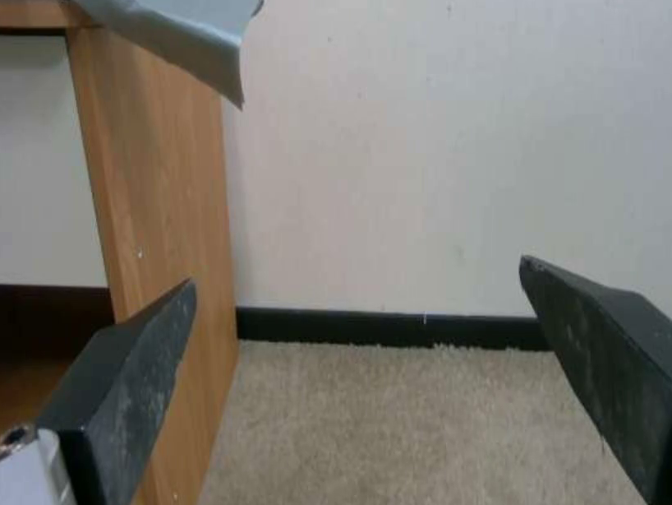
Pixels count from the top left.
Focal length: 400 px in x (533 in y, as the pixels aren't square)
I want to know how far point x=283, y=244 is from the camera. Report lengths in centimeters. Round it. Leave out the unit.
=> 73
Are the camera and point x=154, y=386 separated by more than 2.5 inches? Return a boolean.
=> True
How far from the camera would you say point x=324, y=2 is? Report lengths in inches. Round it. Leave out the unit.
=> 23
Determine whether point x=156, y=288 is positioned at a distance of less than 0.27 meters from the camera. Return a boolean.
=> False
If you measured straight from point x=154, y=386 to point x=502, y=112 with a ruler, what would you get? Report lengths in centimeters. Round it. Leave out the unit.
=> 67
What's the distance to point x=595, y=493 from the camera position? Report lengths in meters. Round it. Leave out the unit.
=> 0.55
